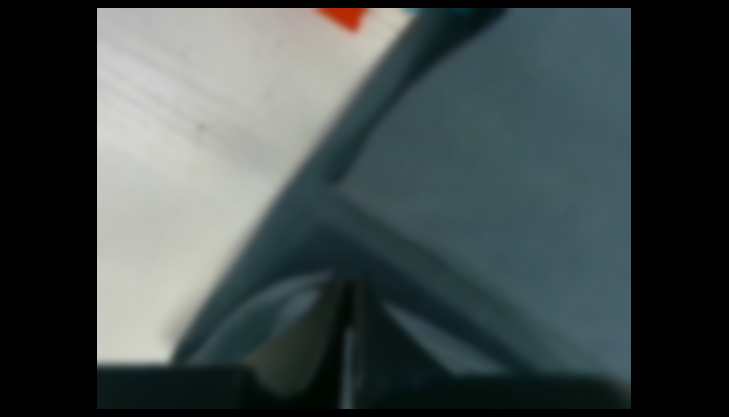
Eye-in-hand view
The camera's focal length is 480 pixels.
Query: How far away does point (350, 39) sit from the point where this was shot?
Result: 6.3 inches
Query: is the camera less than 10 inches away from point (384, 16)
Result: Yes
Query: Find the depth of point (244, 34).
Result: 6.1 inches
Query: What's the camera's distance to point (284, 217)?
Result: 7.3 inches
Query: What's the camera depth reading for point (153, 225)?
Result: 7.2 inches
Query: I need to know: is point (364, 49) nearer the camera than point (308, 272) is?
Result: Yes
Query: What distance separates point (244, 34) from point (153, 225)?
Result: 3.1 inches
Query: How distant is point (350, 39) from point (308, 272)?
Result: 3.6 inches
